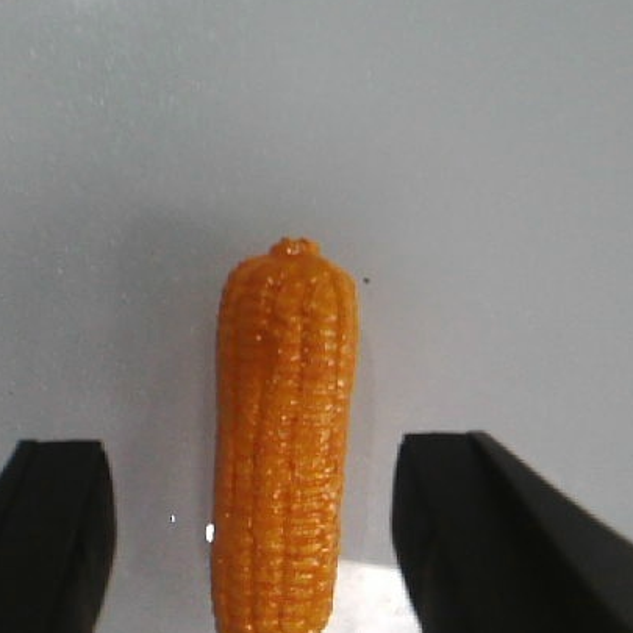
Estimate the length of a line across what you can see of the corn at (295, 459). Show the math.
Physical span ≈ 3.7 cm
Endpoints: (217, 457), (342, 461)
Apparent span = √((342 − 217)² + (461 − 457)²) = 125 px
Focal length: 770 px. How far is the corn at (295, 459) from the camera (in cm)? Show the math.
Depth = focal length × physical span / apparent span = 770 × 3.7 / 125 = 22.8 cm
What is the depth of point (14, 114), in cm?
27.5
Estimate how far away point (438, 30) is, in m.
0.275
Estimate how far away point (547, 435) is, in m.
0.260
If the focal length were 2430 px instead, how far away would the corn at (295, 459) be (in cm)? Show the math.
Depth = focal length × physical span / apparent span = 2430 × 3.7 / 125 = 71.9 cm
